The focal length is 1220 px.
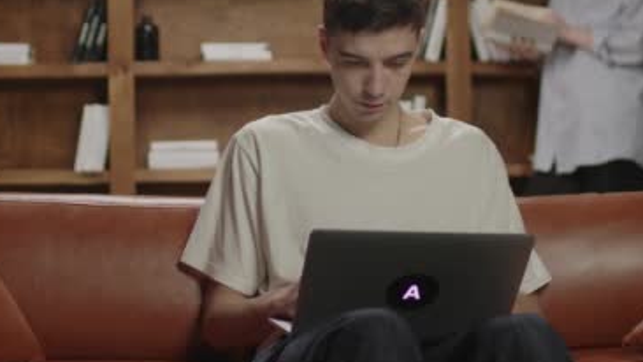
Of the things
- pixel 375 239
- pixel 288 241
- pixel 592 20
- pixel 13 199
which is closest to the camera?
pixel 375 239

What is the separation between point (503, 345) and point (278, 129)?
60cm

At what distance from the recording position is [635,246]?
7.52 feet

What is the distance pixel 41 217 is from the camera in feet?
7.37

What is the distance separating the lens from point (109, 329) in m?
2.18

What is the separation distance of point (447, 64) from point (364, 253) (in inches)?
115

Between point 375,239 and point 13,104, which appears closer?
point 375,239

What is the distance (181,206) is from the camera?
2.27 meters

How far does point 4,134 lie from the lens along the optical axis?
4.68 m

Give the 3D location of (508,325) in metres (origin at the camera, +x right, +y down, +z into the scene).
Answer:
(0.24, 0.19, 1.57)

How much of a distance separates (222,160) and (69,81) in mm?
2780

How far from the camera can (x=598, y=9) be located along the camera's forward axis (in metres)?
4.24

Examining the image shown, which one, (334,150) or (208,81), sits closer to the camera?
(334,150)

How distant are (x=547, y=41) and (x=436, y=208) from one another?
2.36 metres

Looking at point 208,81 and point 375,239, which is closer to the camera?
point 375,239

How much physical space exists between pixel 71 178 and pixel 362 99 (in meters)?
2.65

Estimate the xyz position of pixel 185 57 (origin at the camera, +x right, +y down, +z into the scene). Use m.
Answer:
(-0.52, -0.47, 4.67)

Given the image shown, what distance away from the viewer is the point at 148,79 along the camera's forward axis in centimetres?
466

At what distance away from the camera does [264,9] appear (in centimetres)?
468

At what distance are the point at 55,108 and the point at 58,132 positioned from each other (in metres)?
0.09

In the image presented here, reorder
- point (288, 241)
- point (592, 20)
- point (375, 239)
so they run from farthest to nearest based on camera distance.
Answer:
point (592, 20), point (288, 241), point (375, 239)

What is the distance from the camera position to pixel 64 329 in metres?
2.18

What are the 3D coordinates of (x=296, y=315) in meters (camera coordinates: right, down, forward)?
(-0.03, 0.18, 1.65)
